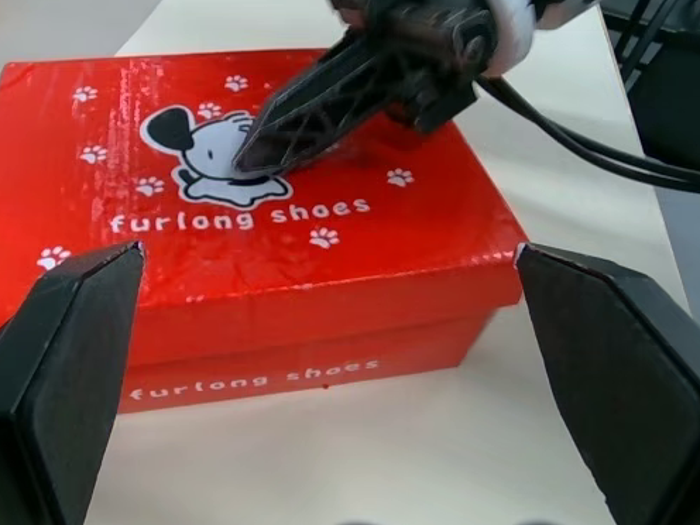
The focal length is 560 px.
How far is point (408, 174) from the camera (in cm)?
21.4
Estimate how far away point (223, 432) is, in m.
0.222
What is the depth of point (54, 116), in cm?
23.2
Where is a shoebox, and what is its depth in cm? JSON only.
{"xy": [360, 267], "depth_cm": 18.3}
